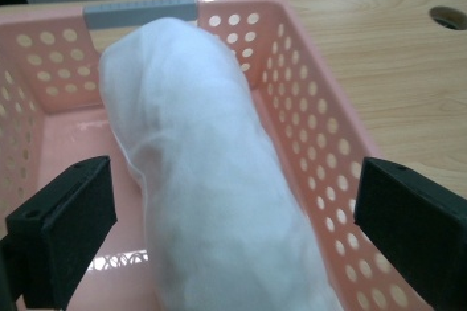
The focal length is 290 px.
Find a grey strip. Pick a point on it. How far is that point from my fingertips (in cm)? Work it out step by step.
Where the fingertips would meet: pixel (234, 171), depth ≈ 11.4 cm
Grey strip: pixel (140, 12), depth ≈ 20.0 cm
Ahead = object depth - fingertip depth = 20.0 - 11.4 = 8.6 cm
Right of the fingertips ≈ -5.8 cm
Down from the fingertips ≈ -10.5 cm
Total distance = sqrt(ahead^2 + right^2 + down^2) = sqrt(8.6^2 + (-5.8)^2 + (-10.5)^2) = 14.8 cm
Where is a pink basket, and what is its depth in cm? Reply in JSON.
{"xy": [319, 126], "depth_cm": 18.3}
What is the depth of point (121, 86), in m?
0.189
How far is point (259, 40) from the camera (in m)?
0.239
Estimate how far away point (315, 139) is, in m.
0.189
